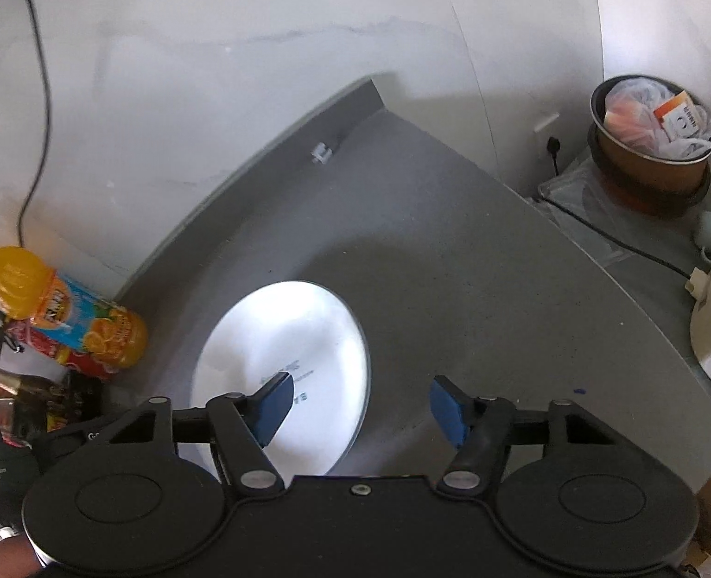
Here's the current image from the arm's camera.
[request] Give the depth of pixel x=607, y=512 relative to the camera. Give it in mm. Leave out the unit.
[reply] 37
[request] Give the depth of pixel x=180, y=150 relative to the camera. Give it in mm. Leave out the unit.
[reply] 333
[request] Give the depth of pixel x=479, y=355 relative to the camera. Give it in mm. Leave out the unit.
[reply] 217
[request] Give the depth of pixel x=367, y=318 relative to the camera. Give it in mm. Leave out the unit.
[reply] 269
